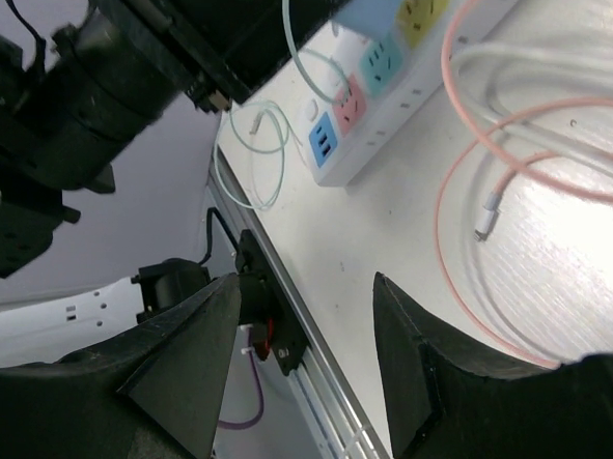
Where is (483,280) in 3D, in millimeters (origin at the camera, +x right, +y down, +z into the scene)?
(107, 31, 241)

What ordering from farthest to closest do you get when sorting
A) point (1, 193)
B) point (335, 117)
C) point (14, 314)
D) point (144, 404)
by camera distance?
point (14, 314) → point (335, 117) → point (1, 193) → point (144, 404)

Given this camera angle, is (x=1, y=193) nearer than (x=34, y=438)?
No

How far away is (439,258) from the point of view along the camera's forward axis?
0.271 m

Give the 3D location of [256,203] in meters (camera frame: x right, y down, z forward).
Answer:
(-0.067, -0.035, 0.555)

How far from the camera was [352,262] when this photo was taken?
36.3 centimetres

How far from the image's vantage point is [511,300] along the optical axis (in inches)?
8.86

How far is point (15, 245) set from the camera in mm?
262

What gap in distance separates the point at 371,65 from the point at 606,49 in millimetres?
136

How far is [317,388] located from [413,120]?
0.286 metres

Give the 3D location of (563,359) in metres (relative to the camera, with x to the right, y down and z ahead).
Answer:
(0.130, 0.066, 0.200)

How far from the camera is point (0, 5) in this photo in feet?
1.547

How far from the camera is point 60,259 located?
706 millimetres

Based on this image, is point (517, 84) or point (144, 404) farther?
point (517, 84)

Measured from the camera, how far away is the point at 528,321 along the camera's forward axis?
0.710 ft

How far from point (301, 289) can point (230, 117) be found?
0.300m

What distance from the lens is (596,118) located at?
182 mm

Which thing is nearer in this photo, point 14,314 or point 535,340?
point 535,340

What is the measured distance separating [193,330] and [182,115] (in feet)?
1.963

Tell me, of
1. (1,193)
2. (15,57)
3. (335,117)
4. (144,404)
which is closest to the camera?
(144,404)

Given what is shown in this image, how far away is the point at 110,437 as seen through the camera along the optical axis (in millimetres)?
61

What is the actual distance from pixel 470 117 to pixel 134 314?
0.358 metres

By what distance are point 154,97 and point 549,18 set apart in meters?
0.209
